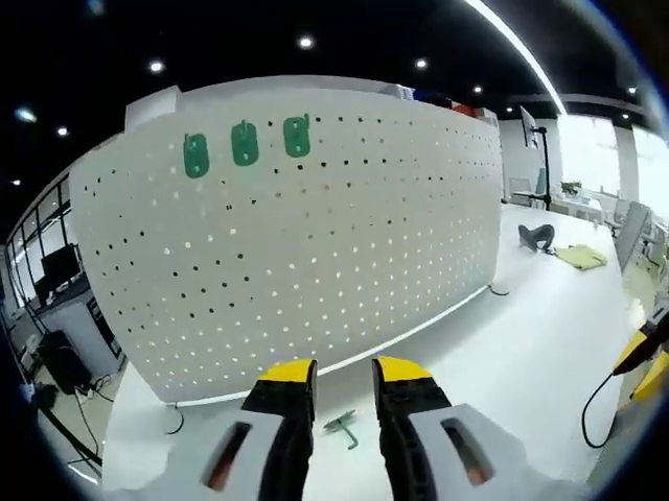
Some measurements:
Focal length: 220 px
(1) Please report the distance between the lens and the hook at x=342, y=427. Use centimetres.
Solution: 20.7 centimetres.
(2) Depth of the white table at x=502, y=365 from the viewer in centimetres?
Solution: 23.5 centimetres.
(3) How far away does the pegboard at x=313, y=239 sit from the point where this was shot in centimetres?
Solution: 23.8 centimetres.
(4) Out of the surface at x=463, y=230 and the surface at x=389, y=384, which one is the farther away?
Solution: The surface at x=463, y=230.
